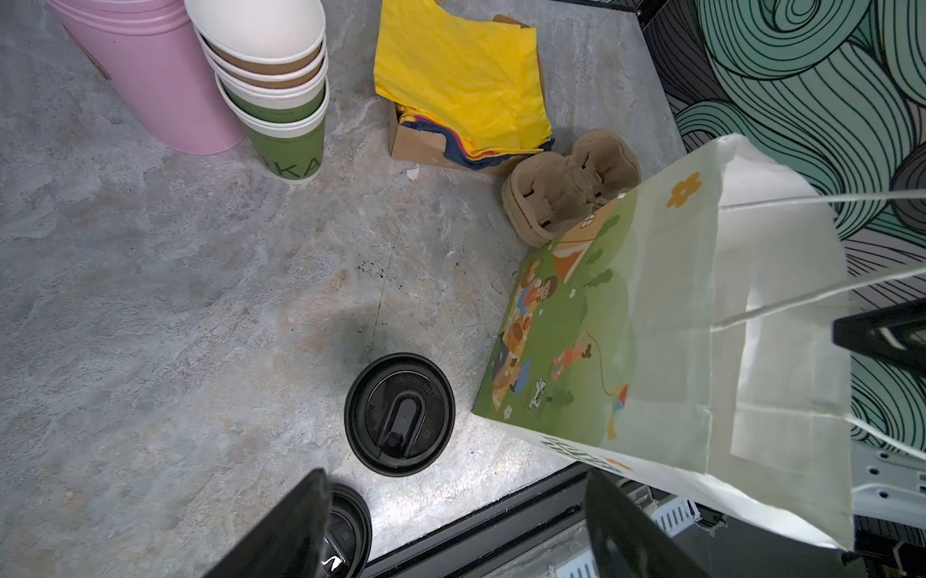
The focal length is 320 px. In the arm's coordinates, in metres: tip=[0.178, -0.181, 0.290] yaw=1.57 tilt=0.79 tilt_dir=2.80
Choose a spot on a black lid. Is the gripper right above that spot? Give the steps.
Black lid: pixel (400, 410)
Where the gripper would land: (389, 423)
Offset right in the picture ≈ 0.008 m
Offset up in the picture ≈ 0.008 m
Picture right, in the arm's axes = (cos(yaw), sin(yaw)) = (cos(1.57), sin(1.57)) = (0.001, 1.000)
Picture up, in the arm's axes = (-sin(yaw), cos(yaw)) = (-1.000, 0.001)
Move = offset right × picture right + offset up × picture up = 0.008 × (0.001, 1.000) + 0.008 × (-1.000, 0.001) = (-0.008, 0.008) m
Goal = tip + move = (0.178, -0.181) + (-0.008, 0.008) = (0.170, -0.173) m
Length of the move = √((-0.008)² + 0.008²) = 0.011 m
Lined up (within 0.02 m)? 0.011 < 0.02, so yes
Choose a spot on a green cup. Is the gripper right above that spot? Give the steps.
Green cup: pixel (287, 143)
Where the gripper would land: (389, 423)
Offset right in the picture ≈ -0.100 m
Offset up in the picture ≈ 0.231 m
Picture right, in the arm's axes = (cos(yaw), sin(yaw)) = (cos(1.57), sin(1.57)) = (0.001, 1.000)
Picture up, in the arm's axes = (-sin(yaw), cos(yaw)) = (-1.000, 0.001)
Move = offset right × picture right + offset up × picture up = -0.100 × (0.001, 1.000) + 0.231 × (-1.000, 0.001) = (-0.231, -0.100) m
Goal = tip + move = (0.178, -0.181) + (-0.231, -0.100) = (-0.053, -0.281) m
Length of the move = √((-0.231)² + (-0.100)²) = 0.252 m
Lined up (within 0.02 m)? 0.252 ≥ 0.02, so no
